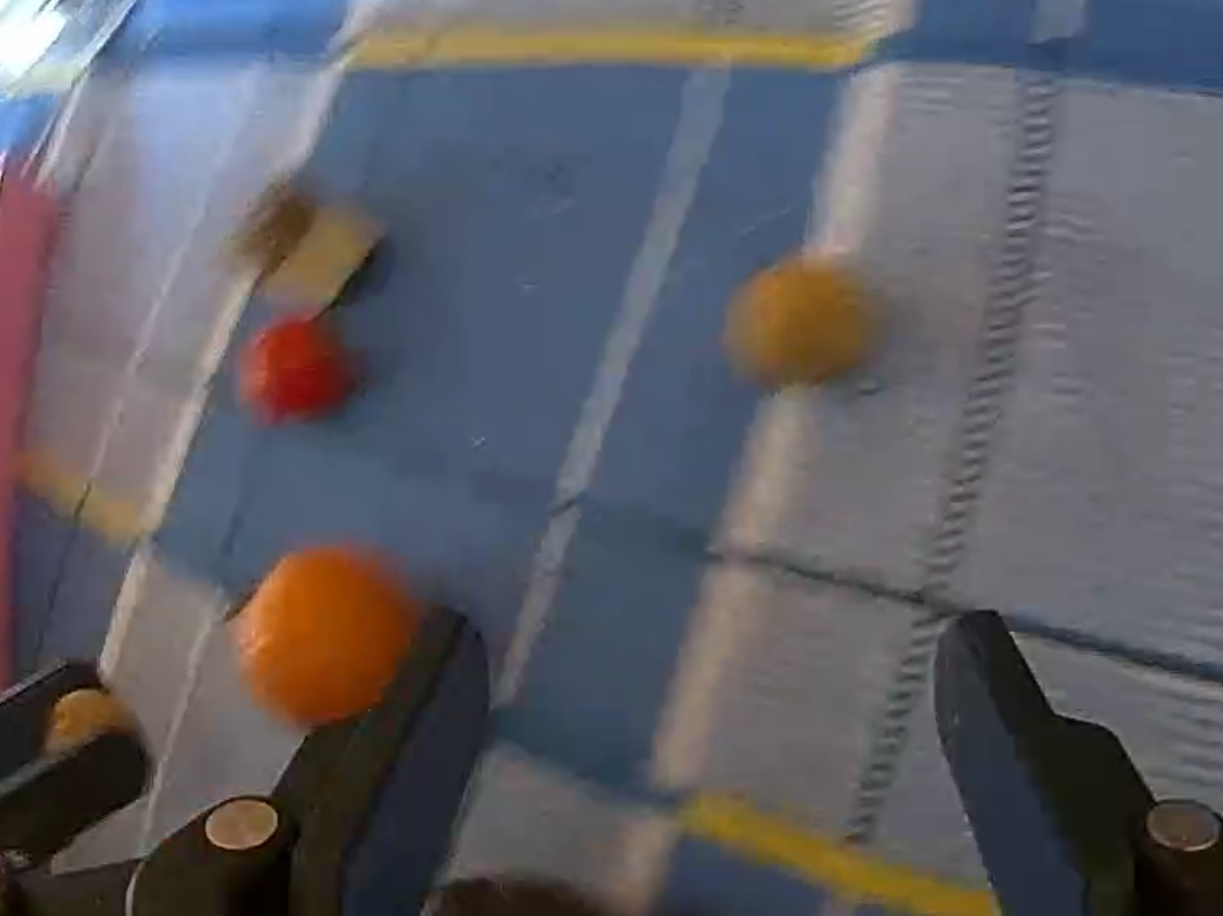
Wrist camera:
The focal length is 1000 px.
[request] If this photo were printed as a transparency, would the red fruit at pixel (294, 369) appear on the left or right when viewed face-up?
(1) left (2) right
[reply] (1)
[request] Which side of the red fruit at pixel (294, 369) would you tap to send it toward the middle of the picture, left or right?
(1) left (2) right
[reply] (1)
